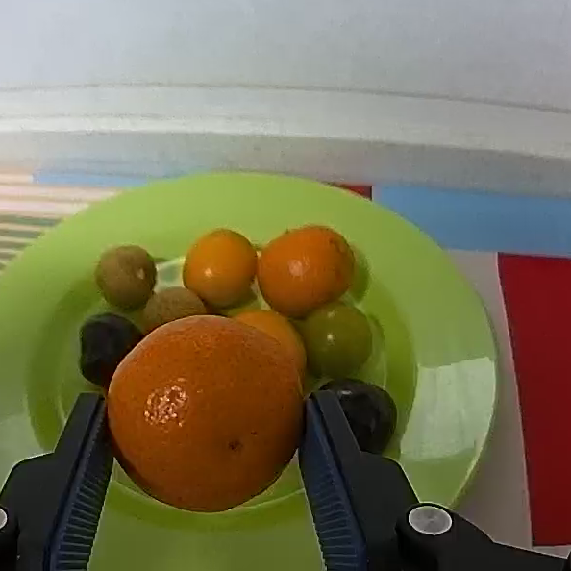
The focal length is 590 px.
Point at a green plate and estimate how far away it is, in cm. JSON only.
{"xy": [161, 561], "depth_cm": 16.9}
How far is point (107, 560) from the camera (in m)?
0.169
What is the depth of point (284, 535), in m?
0.174
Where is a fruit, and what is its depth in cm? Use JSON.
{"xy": [205, 405], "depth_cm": 10.3}
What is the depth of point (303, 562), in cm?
16.4
